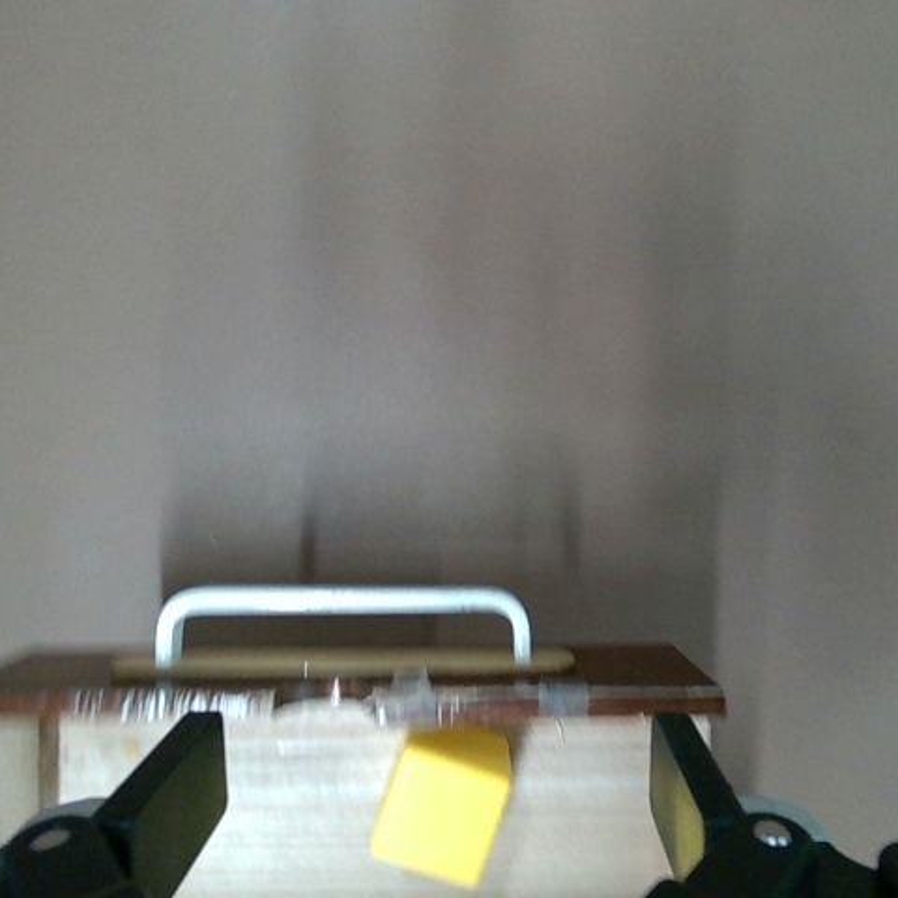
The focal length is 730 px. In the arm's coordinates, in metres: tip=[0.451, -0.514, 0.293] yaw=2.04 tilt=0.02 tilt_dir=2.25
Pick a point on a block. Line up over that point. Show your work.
Block: pixel (442, 807)
Spot straight below the gripper: (461, 514)
Error right in the picture ≈ -0.008 m
Error up in the picture ≈ -0.101 m
Picture right, in the arm's axes = (cos(yaw), sin(yaw)) = (cos(2.04), sin(2.04)) = (-0.452, 0.892)
Picture up, in the arm's axes = (-sin(yaw), cos(yaw)) = (-0.892, -0.452)
Move = error right × picture right + error up × picture up = -0.008 × (-0.452, 0.892) + (-0.101) × (-0.892, -0.452) = (0.094, 0.039) m
Goal = tip + move = (0.451, -0.514) + (0.094, 0.039) = (0.545, -0.475) m
Distance to move = √(0.094² + 0.039²) = 0.102 m
Already lined up (within 0.02 m)? 0.102 ≥ 0.02, so no
